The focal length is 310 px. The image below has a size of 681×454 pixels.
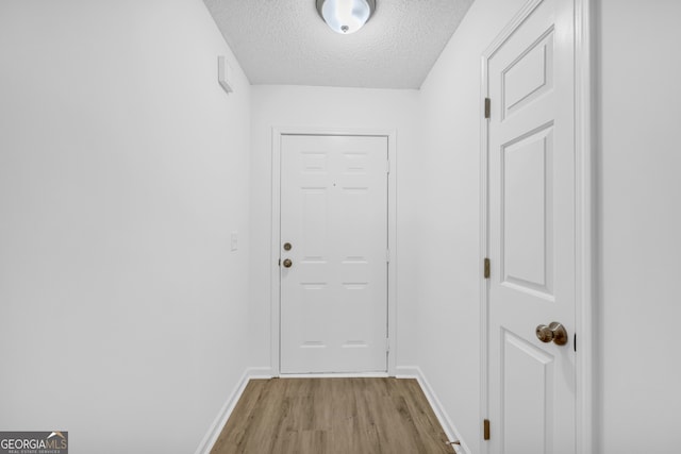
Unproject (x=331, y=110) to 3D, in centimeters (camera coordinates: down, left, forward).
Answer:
(-100, 8, 264)

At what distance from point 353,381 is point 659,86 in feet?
8.15

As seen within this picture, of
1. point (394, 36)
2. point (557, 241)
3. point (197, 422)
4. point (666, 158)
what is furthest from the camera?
point (394, 36)

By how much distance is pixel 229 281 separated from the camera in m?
2.11

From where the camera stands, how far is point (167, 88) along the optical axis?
1.29 meters

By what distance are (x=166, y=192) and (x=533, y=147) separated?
1445 millimetres

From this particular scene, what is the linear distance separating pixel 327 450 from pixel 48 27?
2096mm

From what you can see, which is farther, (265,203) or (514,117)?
(265,203)

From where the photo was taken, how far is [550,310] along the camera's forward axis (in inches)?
40.4

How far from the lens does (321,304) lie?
2.64 metres

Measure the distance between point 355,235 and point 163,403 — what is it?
1.75 m

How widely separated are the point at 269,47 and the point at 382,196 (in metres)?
1.39

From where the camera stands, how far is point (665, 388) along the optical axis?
0.68 m

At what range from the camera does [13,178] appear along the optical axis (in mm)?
707

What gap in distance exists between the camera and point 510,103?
129 centimetres

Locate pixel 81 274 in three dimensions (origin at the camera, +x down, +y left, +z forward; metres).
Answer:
(0.13, 0.72, 0.86)

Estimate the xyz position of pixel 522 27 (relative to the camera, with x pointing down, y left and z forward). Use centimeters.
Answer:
(-77, -70, 119)

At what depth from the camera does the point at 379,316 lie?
2.65 meters

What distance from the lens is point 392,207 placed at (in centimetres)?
265

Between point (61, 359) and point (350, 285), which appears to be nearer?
point (61, 359)

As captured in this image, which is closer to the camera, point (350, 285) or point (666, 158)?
point (666, 158)

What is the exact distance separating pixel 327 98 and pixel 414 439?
8.33ft

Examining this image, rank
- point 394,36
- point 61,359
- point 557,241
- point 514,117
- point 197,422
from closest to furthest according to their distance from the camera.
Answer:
point 61,359, point 557,241, point 514,117, point 197,422, point 394,36
